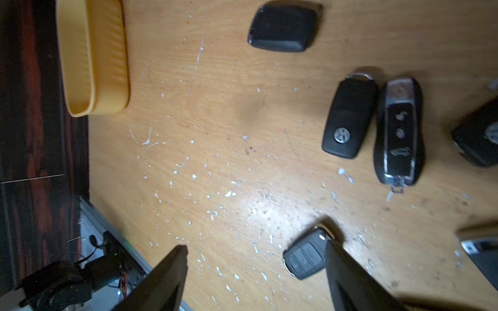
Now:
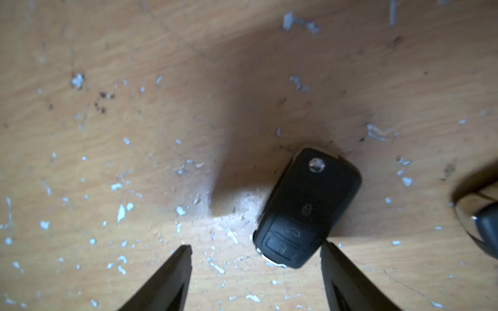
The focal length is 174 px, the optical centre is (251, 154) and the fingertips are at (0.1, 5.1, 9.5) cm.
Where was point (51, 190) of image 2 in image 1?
[206, 166]
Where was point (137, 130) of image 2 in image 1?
[256, 168]
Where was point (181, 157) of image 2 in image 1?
[268, 190]
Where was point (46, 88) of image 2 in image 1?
[231, 132]
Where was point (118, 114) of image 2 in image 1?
[252, 158]
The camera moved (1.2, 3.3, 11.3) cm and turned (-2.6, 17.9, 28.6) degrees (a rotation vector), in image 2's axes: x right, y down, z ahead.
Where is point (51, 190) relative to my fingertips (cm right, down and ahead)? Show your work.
In image 1: (206, 166)
Lens distortion: small
Without the rotation = (206, 166) rotated by (2.6, -17.9, -28.6) degrees = (155, 197)
Shift in x = 155 - 51 = 104 px
Pixels from centre = 155 - 251 = -96 px
Depth = (focal length * move right - pixels from centre * move ahead) / shift = (174 * 1.2 - (-96) * 11.3) / 104 = (208.8 - (-1084.8)) / 104 = 1293.6 / 104 = 12.4 cm
Right of the camera ~ -14.3 cm
Down from the camera ~ 2.4 cm
Offset = (right, down, depth) - fingertips = (-14.3, 2.4, 12.4) - (0.1, 5.1, 9.5) = (-14.4, -2.7, 2.9) cm
If I closed now, would that point be between the fingertips? no
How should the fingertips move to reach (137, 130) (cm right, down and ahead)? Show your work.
In image 1: (256, 168)
Lens distortion: small
Without the rotation = (256, 168) rotated by (2.6, -17.9, -28.6) degrees = (207, 170)
Shift in x = 207 - 137 = 70 px
Pixels from centre = 207 - 251 = -44 px
Depth = (focal length * move right - pixels from centre * move ahead) / shift = (174 * 1.2 - (-44) * 11.3) / 70 = (208.8 - (-497.2)) / 70 = 706 / 70 = 10.1 cm
Right of the camera = (x - centre x) * depth / focal length = (137 - 251) * 10.1 / 174 = -6.6 cm
Down from the camera = (y - centre y) * depth / focal length = (130 - 154) * 10.1 / 174 = -1.4 cm
Offset = (right, down, depth) - fingertips = (-6.6, -1.4, 10.1) - (0.1, 5.1, 9.5) = (-6.7, -6.5, 0.6) cm
If I closed now, would that point be between the fingertips? no
